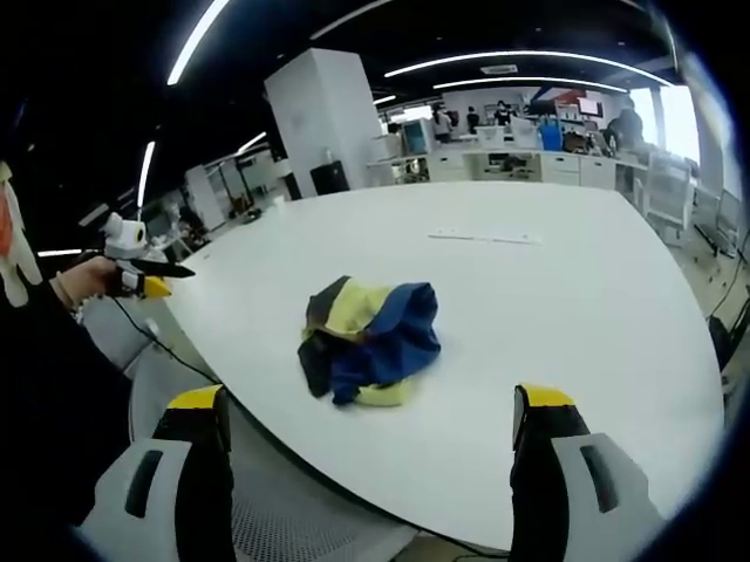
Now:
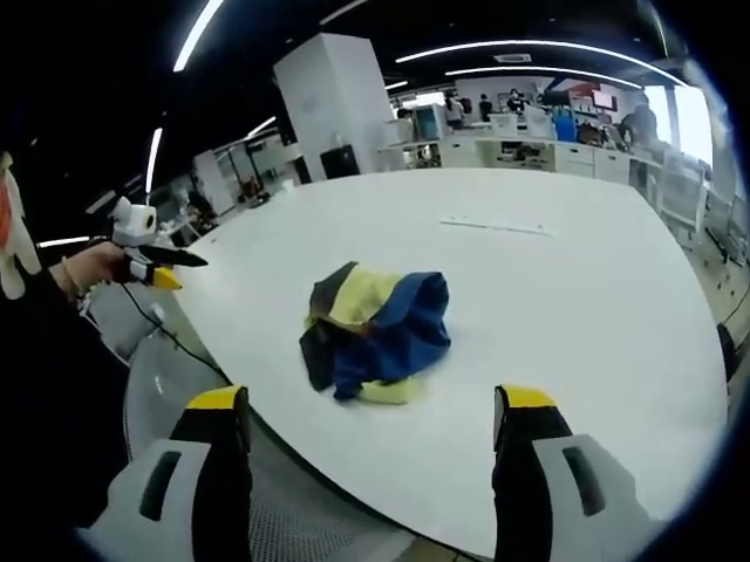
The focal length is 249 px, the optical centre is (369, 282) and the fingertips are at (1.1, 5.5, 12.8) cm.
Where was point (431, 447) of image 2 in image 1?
[427, 445]
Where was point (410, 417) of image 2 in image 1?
[406, 418]
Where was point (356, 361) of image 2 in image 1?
[353, 367]
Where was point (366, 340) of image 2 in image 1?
[362, 347]
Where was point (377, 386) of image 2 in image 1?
[374, 390]
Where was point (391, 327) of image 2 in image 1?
[384, 334]
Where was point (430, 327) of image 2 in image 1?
[421, 333]
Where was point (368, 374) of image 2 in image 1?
[365, 378]
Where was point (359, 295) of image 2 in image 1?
[353, 307]
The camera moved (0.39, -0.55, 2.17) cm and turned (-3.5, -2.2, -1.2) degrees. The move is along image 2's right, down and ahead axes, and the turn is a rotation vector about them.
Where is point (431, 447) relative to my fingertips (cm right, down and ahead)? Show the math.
Match in image 1: (427, 445)
Lens distortion: too large to triangulate
Estimated depth ~ 20.8 cm
Right of the camera ~ 6.4 cm
Down from the camera ~ 17.0 cm
Offset = (right, down, depth) - fingertips = (6.4, 17.0, 20.8) - (1.1, 5.5, 12.8) = (5.3, 11.5, 8.0) cm
Between the fingers? no
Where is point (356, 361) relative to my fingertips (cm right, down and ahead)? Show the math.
Match in image 1: (353, 367)
Lens distortion: too large to triangulate
Estimated depth ~ 28.7 cm
Right of the camera ~ -1.6 cm
Down from the camera ~ 9.5 cm
Offset = (right, down, depth) - fingertips = (-1.6, 9.5, 28.7) - (1.1, 5.5, 12.8) = (-2.7, 4.0, 15.9) cm
Between the fingers? no
